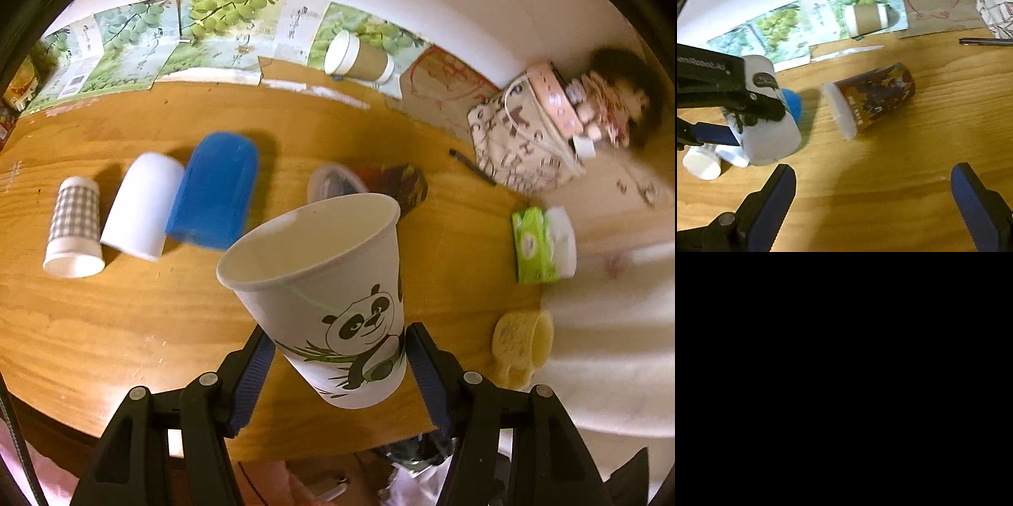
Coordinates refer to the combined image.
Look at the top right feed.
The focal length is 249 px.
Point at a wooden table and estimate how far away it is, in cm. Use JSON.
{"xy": [911, 138], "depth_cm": 32.5}
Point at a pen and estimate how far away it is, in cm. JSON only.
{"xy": [990, 42], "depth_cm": 39.7}
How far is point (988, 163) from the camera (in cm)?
27.4
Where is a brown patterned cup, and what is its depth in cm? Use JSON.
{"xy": [871, 95], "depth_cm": 30.9}
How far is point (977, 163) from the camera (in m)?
0.278
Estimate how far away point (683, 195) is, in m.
0.351
